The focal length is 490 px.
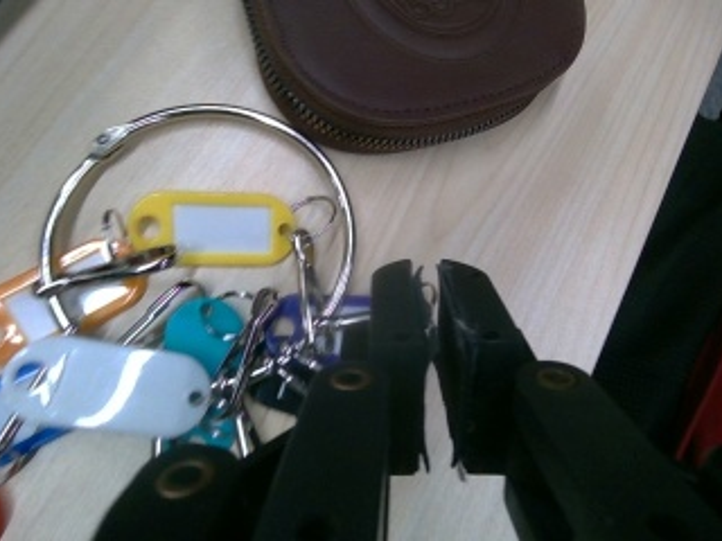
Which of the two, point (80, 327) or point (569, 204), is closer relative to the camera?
point (80, 327)

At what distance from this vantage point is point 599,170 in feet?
0.594

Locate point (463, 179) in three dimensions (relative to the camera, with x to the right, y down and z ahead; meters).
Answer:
(0.036, -0.032, 0.171)

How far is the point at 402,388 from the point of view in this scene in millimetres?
72

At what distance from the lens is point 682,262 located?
23.6 cm

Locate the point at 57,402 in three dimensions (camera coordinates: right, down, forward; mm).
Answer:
(-74, 32, 122)

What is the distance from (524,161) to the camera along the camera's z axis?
0.577 feet

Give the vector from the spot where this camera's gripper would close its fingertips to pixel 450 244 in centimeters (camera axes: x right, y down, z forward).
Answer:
(1.7, -1.6, 5.3)

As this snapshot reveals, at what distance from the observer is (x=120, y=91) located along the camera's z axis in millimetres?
153

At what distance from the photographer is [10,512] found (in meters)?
0.132

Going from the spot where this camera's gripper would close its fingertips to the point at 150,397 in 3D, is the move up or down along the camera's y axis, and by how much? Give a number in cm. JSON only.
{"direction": "down", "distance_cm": 2.5}

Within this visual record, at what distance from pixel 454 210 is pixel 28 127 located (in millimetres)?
133

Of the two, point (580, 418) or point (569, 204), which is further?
point (569, 204)

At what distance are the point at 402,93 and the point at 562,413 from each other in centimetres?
10.6

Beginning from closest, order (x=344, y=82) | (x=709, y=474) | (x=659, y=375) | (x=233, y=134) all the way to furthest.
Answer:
(x=709, y=474) → (x=344, y=82) → (x=233, y=134) → (x=659, y=375)

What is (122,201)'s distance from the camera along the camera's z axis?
148 mm

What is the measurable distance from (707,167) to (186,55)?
26.1cm

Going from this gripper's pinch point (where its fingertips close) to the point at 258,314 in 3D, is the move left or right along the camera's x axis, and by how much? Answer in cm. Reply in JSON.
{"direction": "left", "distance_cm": 4.4}

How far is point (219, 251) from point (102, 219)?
3.5 centimetres

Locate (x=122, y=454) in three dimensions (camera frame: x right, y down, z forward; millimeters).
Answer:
(-67, 52, 139)

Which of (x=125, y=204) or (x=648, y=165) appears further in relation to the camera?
(x=648, y=165)

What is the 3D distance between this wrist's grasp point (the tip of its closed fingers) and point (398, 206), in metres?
0.059

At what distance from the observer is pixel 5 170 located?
0.470 ft

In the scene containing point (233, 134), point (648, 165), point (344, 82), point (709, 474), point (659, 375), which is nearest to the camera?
point (709, 474)

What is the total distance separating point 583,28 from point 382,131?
7.9 cm

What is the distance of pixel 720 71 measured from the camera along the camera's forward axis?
1.059 m

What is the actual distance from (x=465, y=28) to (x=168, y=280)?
0.387ft
